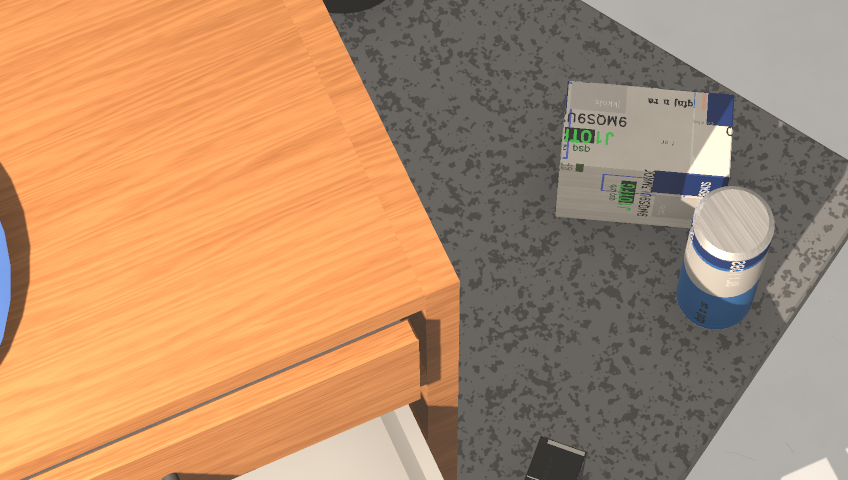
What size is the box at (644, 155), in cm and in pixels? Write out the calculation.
Real size ≈ 11.4 cm
Endpoints: (561, 148), (730, 163)
Apparent size = √((730 − 561)² + (163 − 148)²) = 170 px
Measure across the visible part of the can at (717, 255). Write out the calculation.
Real size ≈ 5.1 cm
Endpoints: (686, 248), (762, 267)
Apparent size = √((762 − 686)² + (267 − 248)²) = 78 px
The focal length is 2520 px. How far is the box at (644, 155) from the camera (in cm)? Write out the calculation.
Distance from the camera = focal length × real size / apparent size = 2520 × 11.4 / 170 = 169.0 cm
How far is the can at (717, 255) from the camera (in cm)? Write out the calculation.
Distance from the camera = focal length × real size / apparent size = 2520 × 5.1 / 78 = 164.8 cm
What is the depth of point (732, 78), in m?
2.531
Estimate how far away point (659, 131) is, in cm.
169.7
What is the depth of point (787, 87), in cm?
252.7
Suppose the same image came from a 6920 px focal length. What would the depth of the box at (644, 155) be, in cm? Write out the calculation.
Distance from the camera = focal length × real size / apparent size = 6920 × 11.4 / 170 = 464.0 cm
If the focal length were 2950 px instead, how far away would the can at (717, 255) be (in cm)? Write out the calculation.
Distance from the camera = focal length × real size / apparent size = 2950 × 5.1 / 78 = 192.9 cm
